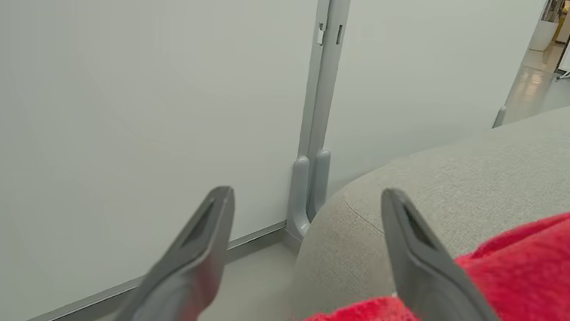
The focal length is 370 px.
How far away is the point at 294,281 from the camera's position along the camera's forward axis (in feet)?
1.761

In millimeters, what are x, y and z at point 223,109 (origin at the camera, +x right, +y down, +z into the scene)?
(-98, -82, 601)

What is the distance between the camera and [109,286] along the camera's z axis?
0.600m

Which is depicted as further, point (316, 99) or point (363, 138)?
point (363, 138)

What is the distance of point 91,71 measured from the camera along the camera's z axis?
455 millimetres

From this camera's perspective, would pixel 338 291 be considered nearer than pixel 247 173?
Yes

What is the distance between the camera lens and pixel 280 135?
704mm

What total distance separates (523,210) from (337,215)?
222 mm

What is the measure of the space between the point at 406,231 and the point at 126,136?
19.70 inches

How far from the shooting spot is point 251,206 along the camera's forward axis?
735 millimetres

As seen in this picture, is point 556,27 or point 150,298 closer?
point 150,298

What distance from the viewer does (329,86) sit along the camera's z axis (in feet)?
2.411

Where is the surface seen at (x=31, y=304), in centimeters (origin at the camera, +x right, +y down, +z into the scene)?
(-37.0, 21.0, 52.6)

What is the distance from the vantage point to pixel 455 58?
3.230ft

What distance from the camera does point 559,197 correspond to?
45.7 centimetres

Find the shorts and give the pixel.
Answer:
(567, 311)

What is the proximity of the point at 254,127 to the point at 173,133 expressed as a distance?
5.88 inches

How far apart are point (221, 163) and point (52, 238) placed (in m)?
0.273
